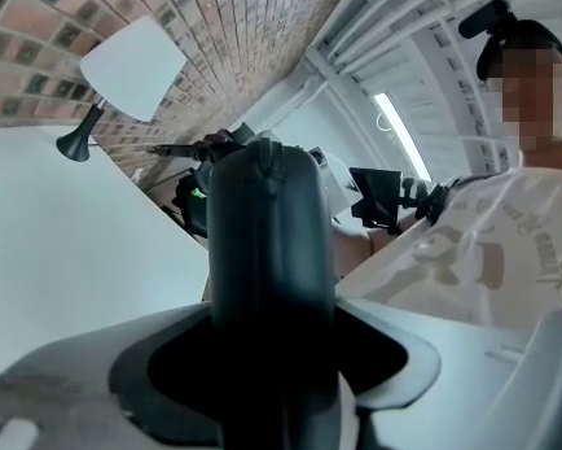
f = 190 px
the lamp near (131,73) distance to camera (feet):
0.8
